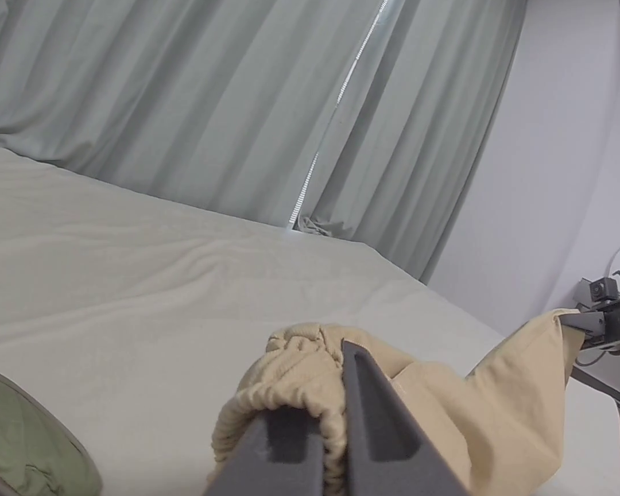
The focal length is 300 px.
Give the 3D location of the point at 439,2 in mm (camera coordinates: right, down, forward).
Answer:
(714, -1329, 1194)

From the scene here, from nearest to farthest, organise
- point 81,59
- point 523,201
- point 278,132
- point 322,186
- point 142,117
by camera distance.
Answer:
point 81,59, point 142,117, point 278,132, point 322,186, point 523,201

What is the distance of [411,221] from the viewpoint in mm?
1905

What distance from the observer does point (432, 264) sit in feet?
7.444

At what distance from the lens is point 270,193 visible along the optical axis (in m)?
1.316

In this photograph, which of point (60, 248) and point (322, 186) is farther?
point (322, 186)

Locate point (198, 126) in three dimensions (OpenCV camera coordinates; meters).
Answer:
(-0.422, -0.439, 1.010)

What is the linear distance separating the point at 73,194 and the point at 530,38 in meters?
3.064

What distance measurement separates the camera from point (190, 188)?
111.5cm

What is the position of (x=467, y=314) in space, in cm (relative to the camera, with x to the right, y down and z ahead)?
(67.7, 31.1, 120.7)

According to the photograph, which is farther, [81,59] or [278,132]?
[278,132]

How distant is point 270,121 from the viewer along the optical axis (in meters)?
1.139

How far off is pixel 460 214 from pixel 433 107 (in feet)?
3.044

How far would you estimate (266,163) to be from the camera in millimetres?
1236

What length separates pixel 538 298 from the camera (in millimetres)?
1802

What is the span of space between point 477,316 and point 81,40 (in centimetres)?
267.2

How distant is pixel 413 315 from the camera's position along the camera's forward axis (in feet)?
3.185

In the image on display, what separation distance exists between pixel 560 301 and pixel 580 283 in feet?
0.641

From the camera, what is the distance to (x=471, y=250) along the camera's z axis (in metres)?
2.081

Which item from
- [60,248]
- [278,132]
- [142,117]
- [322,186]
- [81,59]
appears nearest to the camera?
[60,248]

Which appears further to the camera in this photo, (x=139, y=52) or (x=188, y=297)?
(x=139, y=52)

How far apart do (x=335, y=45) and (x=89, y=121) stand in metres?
1.024

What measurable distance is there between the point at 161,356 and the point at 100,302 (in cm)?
14.0
